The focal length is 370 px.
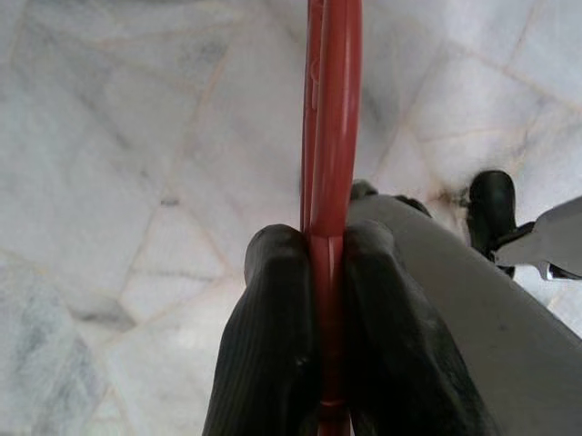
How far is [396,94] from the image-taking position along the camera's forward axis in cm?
58.7

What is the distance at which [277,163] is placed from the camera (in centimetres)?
61.1

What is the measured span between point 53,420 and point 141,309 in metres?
0.285

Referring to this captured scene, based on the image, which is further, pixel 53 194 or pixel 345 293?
pixel 53 194

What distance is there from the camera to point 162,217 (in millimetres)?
632

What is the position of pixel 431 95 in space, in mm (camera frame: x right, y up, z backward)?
(218, 196, -587)

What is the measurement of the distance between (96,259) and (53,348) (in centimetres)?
19.3

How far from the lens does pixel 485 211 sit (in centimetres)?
59.9

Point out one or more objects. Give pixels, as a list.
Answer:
- thin red plastic hanger [333,136]

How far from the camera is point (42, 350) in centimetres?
67.1

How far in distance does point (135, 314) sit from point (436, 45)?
0.682 metres

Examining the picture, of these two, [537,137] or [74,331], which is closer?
[537,137]

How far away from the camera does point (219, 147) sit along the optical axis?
2.005 ft

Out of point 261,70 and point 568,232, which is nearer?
point 568,232

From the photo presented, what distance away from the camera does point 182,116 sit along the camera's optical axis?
23.89 inches

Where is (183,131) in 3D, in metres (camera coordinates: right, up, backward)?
(-0.186, 0.144, -0.610)

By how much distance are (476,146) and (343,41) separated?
607mm

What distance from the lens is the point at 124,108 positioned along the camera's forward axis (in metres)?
0.610
